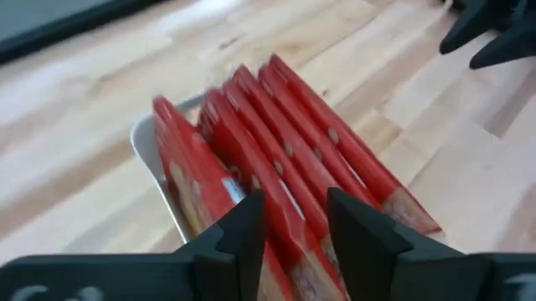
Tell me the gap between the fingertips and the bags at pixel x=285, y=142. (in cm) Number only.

7.2

